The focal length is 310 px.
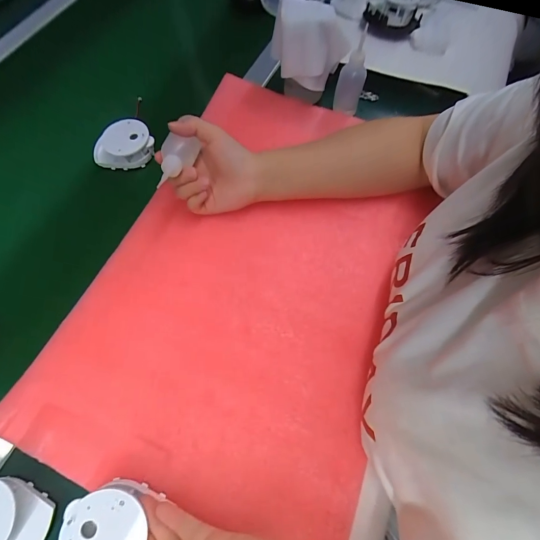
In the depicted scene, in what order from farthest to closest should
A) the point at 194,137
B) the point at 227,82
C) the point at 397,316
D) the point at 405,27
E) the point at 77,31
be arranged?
the point at 77,31, the point at 405,27, the point at 227,82, the point at 194,137, the point at 397,316

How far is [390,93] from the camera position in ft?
1.602

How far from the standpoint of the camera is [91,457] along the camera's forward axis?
29.2 centimetres

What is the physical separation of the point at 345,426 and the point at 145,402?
0.652 ft

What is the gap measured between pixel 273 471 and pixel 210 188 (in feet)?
0.973

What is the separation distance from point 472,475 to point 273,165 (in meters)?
0.315

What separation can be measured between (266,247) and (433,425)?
0.243 meters

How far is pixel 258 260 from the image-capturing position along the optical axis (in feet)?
1.224

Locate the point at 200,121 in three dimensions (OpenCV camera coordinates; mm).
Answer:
(-74, -158, 334)

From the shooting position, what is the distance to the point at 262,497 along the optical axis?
28.0 cm

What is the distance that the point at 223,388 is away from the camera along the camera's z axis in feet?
1.040

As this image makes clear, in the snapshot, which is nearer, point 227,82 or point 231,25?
point 227,82

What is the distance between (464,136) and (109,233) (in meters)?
0.563

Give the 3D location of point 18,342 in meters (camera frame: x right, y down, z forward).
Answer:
(-0.533, 0.155, 0.664)

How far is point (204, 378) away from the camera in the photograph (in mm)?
322

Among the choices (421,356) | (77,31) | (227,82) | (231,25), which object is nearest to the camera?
(421,356)

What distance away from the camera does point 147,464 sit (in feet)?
0.946

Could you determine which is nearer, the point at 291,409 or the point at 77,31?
the point at 291,409

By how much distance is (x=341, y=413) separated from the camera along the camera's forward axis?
306 mm

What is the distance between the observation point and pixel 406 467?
0.214 m

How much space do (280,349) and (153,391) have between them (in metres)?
0.135

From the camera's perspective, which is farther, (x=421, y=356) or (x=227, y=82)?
(x=227, y=82)

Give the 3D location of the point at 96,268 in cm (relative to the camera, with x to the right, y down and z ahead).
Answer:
(-35.0, -0.3, 63.2)
